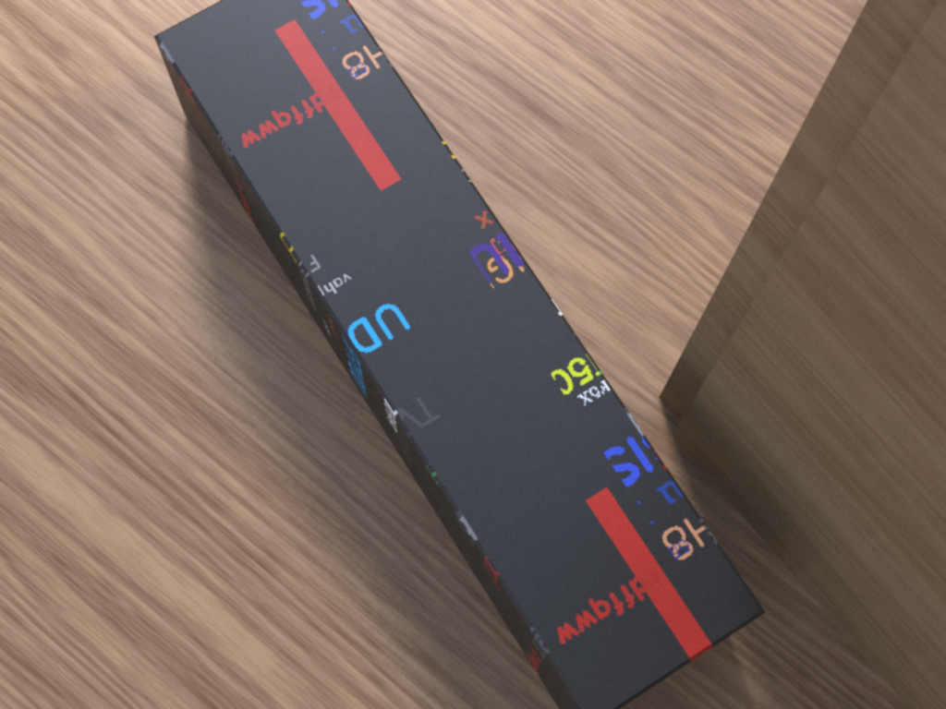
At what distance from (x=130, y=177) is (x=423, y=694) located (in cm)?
14.5

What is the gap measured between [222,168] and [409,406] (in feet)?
0.29

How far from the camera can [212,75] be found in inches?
12.68

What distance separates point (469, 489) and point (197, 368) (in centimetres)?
8.5

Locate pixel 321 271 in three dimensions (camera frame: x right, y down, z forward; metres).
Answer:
(-0.032, -0.018, 0.309)

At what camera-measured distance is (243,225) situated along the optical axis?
355 mm

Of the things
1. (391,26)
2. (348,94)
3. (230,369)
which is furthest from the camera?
(391,26)

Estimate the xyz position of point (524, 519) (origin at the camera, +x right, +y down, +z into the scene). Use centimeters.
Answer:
(1.0, 3.3, 29.4)

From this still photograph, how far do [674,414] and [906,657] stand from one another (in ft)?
0.25

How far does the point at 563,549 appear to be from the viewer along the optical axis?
11.51 inches

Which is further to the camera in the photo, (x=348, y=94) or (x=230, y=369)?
(x=230, y=369)

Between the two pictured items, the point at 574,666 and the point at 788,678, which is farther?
the point at 788,678

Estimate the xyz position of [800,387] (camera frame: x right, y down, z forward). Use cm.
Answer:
(5.8, 0.6, 25.7)

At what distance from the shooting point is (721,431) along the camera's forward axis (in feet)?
1.02

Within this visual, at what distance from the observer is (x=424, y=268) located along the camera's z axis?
30.9 centimetres

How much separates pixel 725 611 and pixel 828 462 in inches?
1.59

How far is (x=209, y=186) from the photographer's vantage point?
0.36 m

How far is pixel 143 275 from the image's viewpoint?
1.152ft

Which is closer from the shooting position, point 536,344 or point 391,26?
point 536,344

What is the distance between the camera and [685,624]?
0.29 meters

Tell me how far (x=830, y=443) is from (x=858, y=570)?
0.04 m

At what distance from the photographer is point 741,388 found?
0.926 feet

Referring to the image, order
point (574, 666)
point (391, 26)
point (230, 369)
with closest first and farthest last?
point (574, 666)
point (230, 369)
point (391, 26)
